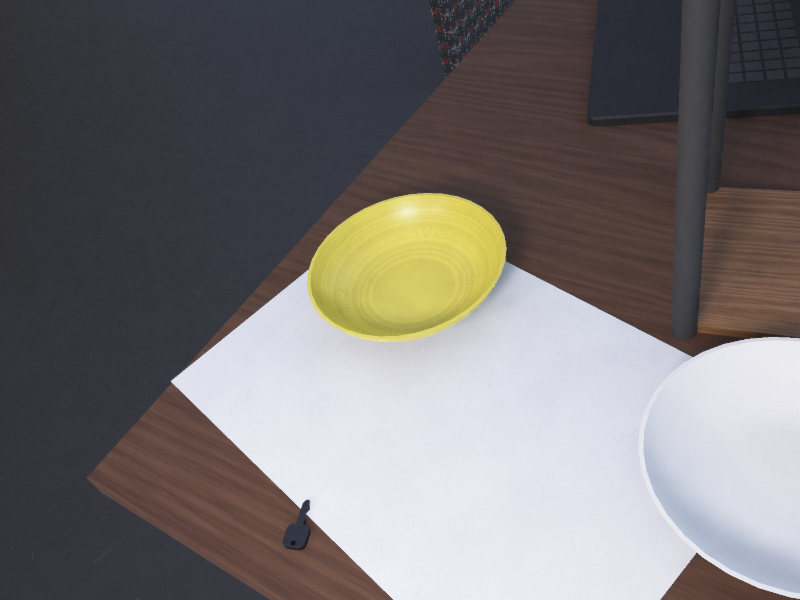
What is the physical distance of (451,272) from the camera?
0.71 metres

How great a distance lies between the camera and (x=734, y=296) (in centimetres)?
61.0

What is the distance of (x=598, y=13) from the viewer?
3.077 feet

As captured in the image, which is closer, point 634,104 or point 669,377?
point 669,377

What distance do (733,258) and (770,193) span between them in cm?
8.7

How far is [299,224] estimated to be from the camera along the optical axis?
205.5 centimetres

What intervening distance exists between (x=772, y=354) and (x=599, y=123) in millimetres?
349

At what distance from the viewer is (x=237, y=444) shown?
635mm

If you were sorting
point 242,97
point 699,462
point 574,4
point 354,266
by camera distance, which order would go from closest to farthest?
point 699,462 → point 354,266 → point 574,4 → point 242,97

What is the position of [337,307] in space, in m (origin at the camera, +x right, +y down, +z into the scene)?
(-0.056, 0.007, 0.689)

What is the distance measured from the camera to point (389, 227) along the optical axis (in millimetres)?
744

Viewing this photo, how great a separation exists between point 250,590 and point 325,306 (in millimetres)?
892

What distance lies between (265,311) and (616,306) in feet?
1.06

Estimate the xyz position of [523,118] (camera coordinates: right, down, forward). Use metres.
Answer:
(0.136, -0.200, 0.849)

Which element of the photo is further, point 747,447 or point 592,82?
point 592,82

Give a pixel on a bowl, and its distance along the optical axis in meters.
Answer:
[407,267], 0.724 meters

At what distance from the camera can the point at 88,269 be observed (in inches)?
84.16

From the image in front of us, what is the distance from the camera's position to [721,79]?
1.999 ft
